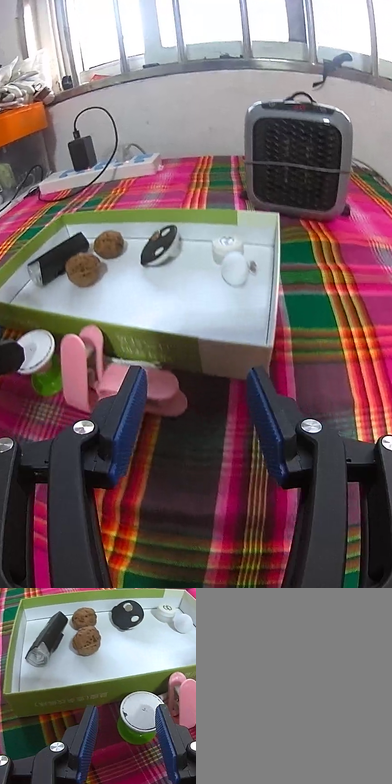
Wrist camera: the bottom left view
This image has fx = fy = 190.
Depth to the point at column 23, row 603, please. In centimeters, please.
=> About 21.6 centimetres.
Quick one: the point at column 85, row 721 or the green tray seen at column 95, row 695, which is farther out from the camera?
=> The green tray seen at column 95, row 695.
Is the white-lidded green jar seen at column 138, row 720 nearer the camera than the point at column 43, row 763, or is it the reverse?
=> The point at column 43, row 763.
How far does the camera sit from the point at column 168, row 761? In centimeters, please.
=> About 8.0 centimetres.
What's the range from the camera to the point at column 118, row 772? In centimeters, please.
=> About 13.6 centimetres.
